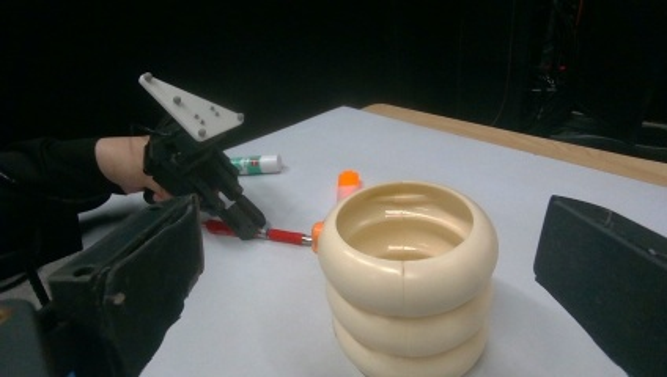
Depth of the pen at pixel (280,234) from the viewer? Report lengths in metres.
0.35 m

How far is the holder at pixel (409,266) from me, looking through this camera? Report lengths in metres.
0.16 m

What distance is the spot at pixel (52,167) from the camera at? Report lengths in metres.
0.35 m

